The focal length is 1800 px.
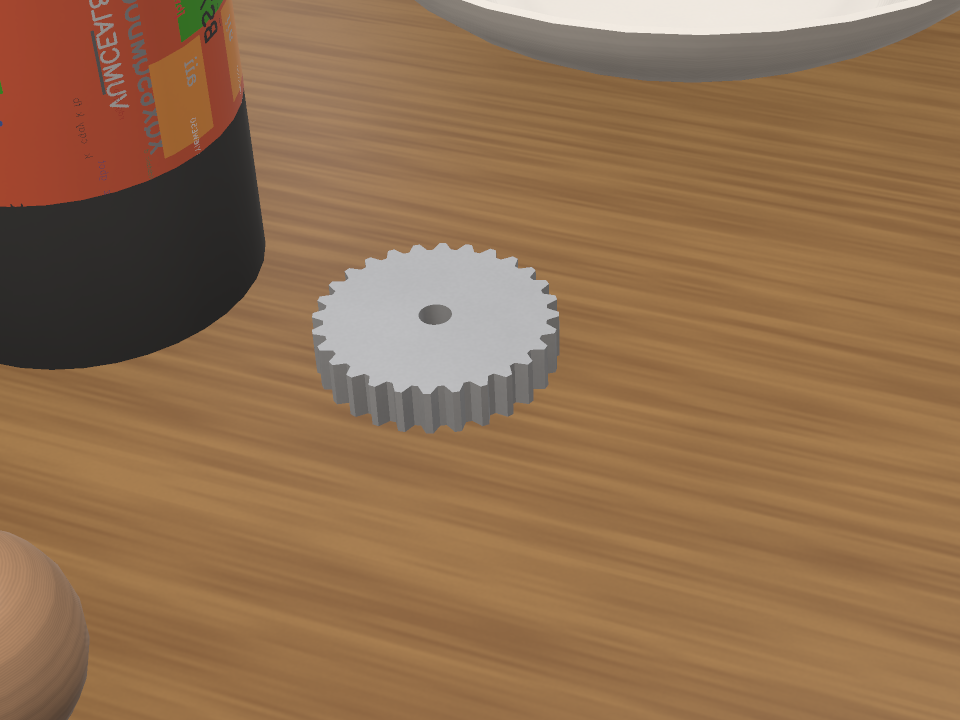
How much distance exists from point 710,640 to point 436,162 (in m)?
0.159

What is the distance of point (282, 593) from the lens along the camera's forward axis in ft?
1.036

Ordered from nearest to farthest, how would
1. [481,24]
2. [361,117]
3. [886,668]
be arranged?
[886,668]
[481,24]
[361,117]

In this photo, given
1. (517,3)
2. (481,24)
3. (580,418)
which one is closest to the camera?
(580,418)

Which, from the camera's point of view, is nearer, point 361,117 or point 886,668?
point 886,668

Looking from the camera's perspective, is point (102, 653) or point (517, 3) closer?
point (102, 653)

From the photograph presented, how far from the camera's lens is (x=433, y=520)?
1.078 ft

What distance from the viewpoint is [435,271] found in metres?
0.372

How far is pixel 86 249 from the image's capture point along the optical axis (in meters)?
0.350

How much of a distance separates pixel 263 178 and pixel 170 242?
2.57 inches

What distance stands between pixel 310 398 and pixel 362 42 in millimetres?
144

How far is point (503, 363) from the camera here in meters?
0.347

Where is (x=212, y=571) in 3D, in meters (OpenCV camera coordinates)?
(-0.048, 0.038, 0.321)

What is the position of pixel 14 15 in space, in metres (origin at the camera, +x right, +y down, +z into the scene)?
(-0.082, -0.061, 0.317)

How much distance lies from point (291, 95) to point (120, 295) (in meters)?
0.108

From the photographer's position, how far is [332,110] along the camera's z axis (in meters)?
0.443

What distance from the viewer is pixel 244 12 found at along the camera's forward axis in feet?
1.590

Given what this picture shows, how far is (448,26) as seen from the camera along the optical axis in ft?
1.555

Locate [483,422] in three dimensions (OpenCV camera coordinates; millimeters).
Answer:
(1, 12, 348)

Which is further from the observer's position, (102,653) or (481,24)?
(481,24)

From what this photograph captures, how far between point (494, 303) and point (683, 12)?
0.140 meters

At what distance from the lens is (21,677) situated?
0.874 feet

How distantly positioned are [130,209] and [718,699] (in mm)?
147
